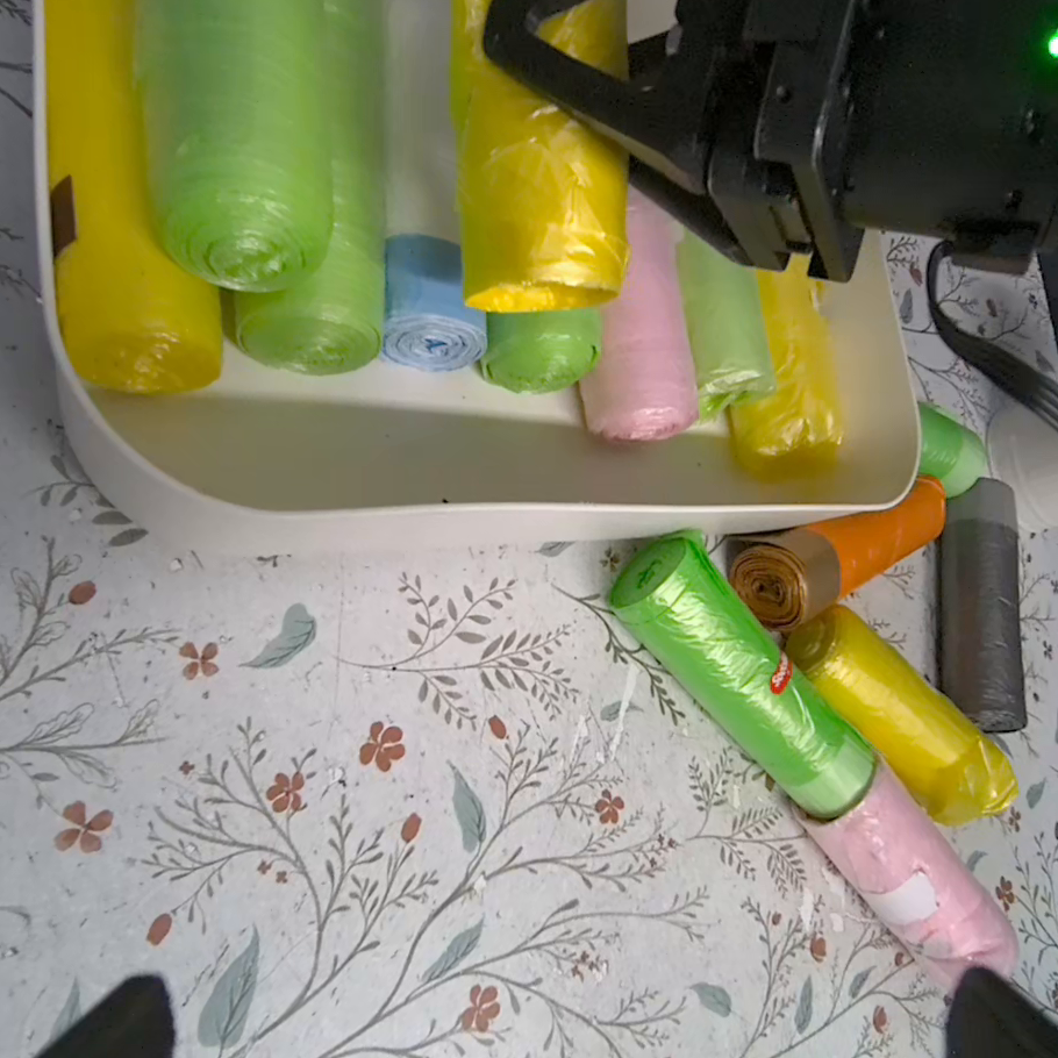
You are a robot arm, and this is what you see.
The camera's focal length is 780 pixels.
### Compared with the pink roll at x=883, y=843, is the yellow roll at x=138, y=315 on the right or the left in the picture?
left

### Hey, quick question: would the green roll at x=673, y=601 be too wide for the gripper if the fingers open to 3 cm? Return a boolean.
true

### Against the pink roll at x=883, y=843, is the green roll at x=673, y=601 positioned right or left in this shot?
left

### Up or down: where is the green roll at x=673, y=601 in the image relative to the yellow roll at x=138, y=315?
down

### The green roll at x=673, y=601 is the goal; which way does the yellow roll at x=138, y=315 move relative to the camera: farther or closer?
farther

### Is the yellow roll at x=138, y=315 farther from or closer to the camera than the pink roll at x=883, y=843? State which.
closer

